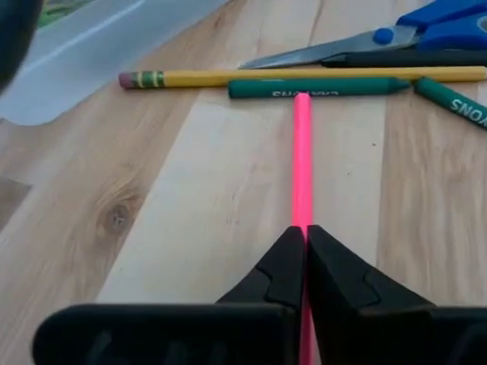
> pointing at the thin pink pen at 301,180: required horizontal and vertical move
Left: 2 millimeters, up: 19 millimeters.
> From the wrist cam's point of view, where is the yellow pencil at 144,79 relative to the gripper's aim, horizontally and vertically?
Left: 63 millimeters, up: 51 millimeters.
> Where do I need to move, side to side and up and down, to be pointing at the green crayon at 336,86?
Right: 14 millimeters, up: 48 millimeters.
